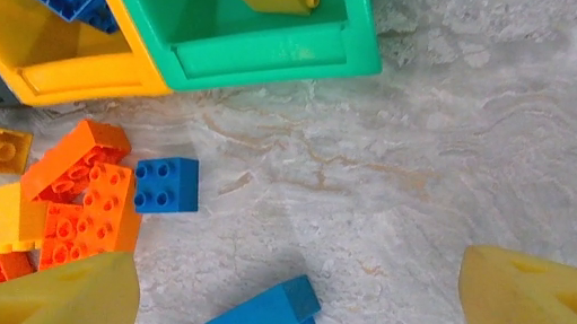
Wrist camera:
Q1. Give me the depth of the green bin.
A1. The depth is 22.9cm.

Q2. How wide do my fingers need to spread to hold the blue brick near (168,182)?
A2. Probably around 3.6cm.

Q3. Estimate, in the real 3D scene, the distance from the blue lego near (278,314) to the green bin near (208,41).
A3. Around 13.7cm, point to point.

